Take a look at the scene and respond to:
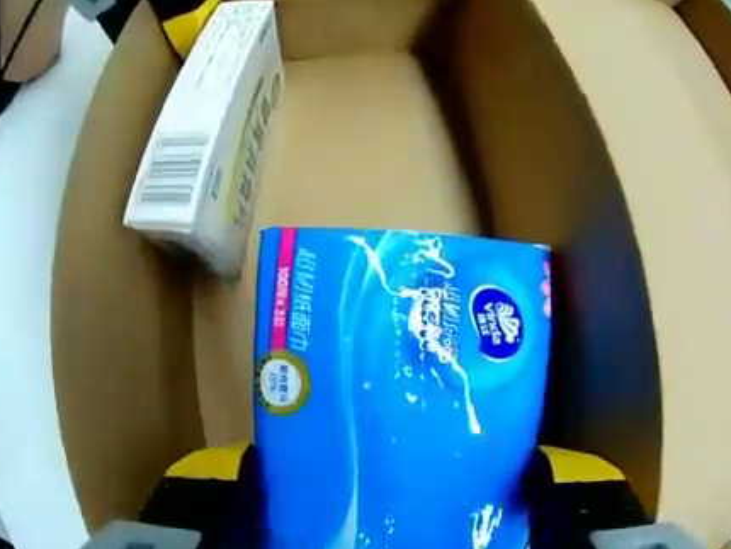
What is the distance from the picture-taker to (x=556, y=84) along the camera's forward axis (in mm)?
98

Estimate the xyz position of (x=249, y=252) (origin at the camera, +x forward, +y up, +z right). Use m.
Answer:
(0.165, 0.011, -0.056)

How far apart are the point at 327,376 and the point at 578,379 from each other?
3.31 inches

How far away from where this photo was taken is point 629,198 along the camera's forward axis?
0.258ft

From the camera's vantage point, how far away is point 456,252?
0.343 ft

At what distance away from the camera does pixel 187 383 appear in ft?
0.467

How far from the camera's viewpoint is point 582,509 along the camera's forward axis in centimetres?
6.0

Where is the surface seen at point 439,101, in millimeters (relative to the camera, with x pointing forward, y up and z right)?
(188, 101, 42)

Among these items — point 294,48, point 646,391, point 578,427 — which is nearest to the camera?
point 646,391

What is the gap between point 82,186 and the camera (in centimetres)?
8.4

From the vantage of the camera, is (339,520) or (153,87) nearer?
(339,520)

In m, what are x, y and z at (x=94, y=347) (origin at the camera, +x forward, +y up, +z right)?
(0.086, -0.021, -0.084)

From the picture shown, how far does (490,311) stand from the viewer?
0.102 m

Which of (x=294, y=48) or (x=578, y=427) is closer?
(x=578, y=427)

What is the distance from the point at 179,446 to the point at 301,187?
13.3cm

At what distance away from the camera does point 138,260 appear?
0.116 m

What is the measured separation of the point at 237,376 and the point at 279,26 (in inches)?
7.19

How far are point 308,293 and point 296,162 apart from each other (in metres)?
0.100

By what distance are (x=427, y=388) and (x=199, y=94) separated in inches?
5.04

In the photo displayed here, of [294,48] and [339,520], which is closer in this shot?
[339,520]

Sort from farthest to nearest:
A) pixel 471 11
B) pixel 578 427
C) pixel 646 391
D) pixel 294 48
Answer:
1. pixel 294 48
2. pixel 471 11
3. pixel 578 427
4. pixel 646 391

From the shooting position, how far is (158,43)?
0.116 m

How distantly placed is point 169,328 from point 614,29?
23.2 cm
